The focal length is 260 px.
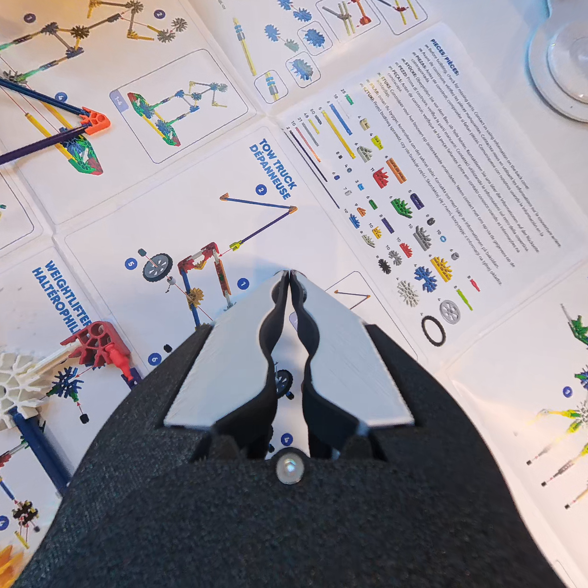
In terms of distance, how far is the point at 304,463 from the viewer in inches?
2.04

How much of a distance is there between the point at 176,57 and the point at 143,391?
20.3cm

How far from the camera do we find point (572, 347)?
16.6 centimetres

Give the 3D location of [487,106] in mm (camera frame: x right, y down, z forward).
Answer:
(133, -129, 183)

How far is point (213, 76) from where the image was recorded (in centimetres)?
16.8

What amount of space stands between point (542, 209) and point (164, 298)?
0.251 m

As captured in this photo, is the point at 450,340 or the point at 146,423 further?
the point at 450,340

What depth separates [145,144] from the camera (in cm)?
15.9

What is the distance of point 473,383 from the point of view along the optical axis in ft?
0.518

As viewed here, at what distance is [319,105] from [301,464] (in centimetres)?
19.9

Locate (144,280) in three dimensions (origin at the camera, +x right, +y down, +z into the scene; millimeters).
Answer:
(-86, -7, 149)

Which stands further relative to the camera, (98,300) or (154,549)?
(98,300)

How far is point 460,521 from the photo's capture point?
0.044m

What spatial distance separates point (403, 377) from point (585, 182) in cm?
22.6

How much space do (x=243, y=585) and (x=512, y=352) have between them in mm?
191

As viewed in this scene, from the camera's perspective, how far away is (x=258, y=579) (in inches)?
1.48

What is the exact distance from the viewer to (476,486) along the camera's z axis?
0.052m

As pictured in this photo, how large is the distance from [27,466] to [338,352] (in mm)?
174

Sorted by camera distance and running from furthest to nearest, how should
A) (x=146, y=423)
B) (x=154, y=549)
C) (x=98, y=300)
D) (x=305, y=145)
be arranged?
1. (x=305, y=145)
2. (x=98, y=300)
3. (x=146, y=423)
4. (x=154, y=549)

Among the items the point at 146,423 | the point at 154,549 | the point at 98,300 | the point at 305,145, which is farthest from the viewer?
the point at 305,145

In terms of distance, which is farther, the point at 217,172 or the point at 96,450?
the point at 217,172

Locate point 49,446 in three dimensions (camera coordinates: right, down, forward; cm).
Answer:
(-12.6, 7.9, 13.1)

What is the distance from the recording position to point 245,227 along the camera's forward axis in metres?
0.158
